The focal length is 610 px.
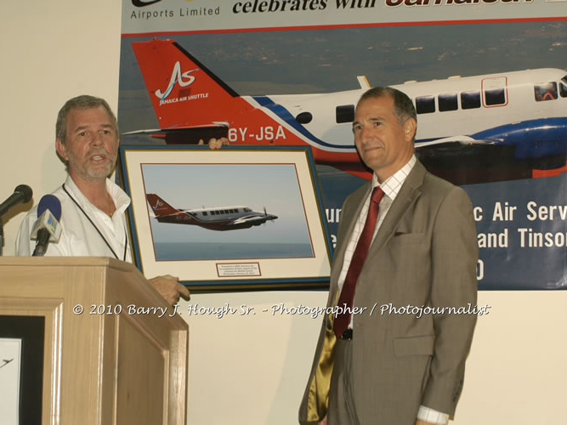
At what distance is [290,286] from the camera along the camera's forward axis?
10.6 feet

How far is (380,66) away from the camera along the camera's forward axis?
3.55m

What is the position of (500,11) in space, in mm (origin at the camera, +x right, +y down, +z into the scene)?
(1239, -1149, 3481)

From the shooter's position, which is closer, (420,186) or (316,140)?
(420,186)

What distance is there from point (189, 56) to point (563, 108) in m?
2.17

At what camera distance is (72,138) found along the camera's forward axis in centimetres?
311

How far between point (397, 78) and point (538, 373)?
5.91 ft

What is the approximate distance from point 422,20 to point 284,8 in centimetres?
83

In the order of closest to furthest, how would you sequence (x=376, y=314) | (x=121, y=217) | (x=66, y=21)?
1. (x=376, y=314)
2. (x=121, y=217)
3. (x=66, y=21)

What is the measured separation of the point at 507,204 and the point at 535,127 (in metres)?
0.45

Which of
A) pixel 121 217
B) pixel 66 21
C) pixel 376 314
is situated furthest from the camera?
pixel 66 21

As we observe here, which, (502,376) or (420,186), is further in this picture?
(502,376)

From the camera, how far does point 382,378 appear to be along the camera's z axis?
7.87 ft

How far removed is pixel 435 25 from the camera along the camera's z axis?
139 inches

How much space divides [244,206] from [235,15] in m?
1.25

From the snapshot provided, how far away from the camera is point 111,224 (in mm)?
3094

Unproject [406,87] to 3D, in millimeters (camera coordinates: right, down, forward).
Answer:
(706, -718, 3486)

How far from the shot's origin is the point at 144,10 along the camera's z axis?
380 centimetres

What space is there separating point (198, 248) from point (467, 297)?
1.48 meters

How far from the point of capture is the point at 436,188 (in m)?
2.57

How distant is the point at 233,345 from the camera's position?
355 cm

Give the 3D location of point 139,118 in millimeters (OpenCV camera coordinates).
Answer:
(-875, -572, 3705)

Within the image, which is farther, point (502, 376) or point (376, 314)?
point (502, 376)
